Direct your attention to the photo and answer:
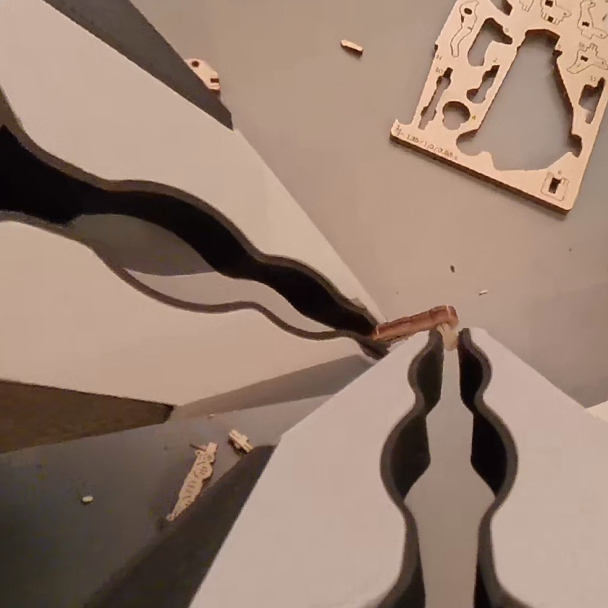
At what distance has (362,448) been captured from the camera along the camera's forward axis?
91mm

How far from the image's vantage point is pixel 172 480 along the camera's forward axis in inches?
8.30

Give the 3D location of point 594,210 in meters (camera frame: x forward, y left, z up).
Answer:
(0.262, -0.140, 0.044)

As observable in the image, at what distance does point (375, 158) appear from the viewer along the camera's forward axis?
0.900 feet

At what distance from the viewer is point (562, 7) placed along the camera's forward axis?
31.1 cm

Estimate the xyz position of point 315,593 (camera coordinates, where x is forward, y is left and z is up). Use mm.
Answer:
(68, -2, -35)

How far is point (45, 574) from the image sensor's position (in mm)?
199

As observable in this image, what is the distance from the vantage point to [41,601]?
19.5 cm

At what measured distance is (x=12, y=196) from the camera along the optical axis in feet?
0.428

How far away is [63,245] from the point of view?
110 millimetres

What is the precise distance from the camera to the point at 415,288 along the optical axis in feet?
0.800
